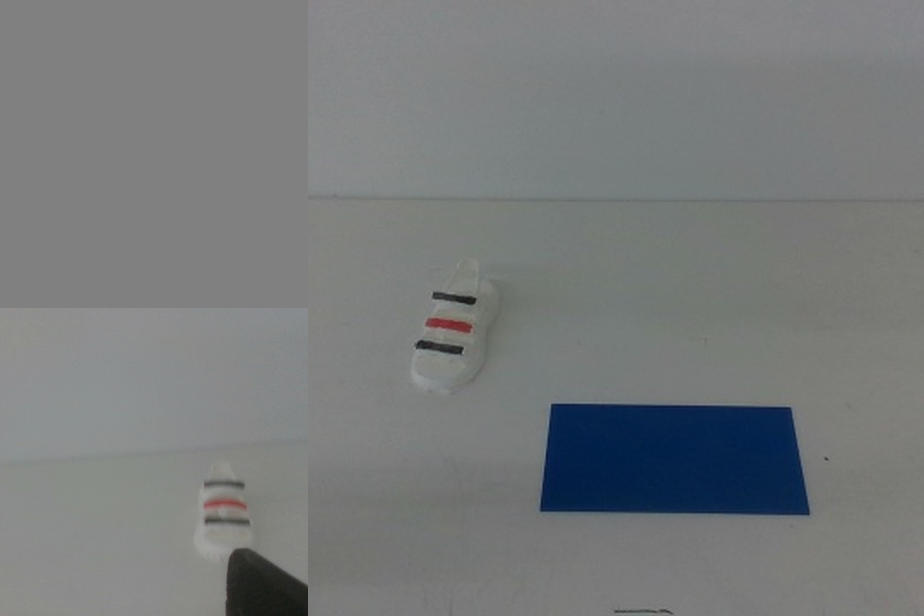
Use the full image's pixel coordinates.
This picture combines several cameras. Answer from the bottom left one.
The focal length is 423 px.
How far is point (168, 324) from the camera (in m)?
0.57
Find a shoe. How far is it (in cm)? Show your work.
Pixel: (224, 509)
Edge pixels: (199, 511), (249, 511)
Span in pixels = 249 - 199 = 50 px
True span ≈ 4.7 cm
Distance = focal length * true span / span in pixels = 423 * 4.7 / 50 = 39.8 cm
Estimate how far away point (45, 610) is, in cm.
35.8
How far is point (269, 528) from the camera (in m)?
0.43
